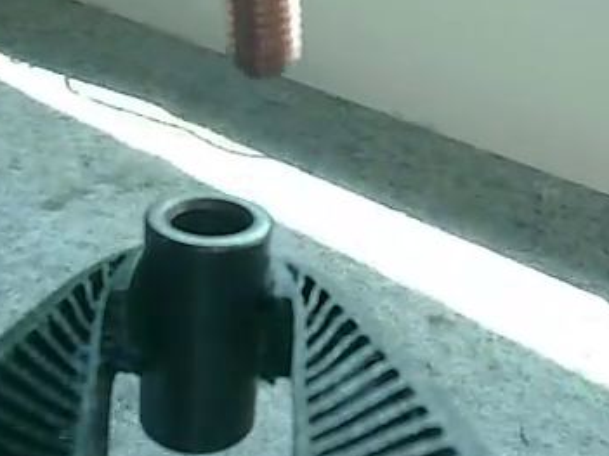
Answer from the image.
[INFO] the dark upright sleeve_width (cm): 2.1
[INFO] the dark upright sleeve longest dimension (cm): 3.9
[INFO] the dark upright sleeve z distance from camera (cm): 11.3
